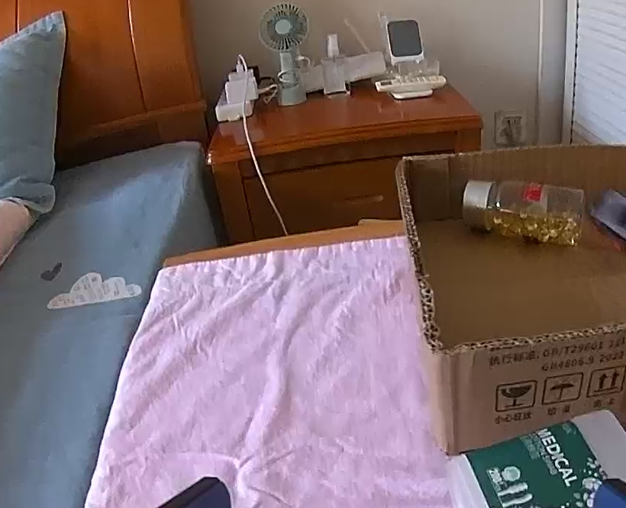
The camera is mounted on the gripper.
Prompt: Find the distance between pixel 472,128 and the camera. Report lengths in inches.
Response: 37.0 in

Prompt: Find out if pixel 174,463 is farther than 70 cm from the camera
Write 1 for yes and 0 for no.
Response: 0

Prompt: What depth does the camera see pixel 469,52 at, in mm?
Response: 1253 mm

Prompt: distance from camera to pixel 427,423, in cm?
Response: 29.9 cm

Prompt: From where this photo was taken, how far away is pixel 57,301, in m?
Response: 0.660 m

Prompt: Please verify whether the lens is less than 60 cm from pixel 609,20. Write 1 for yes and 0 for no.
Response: 0

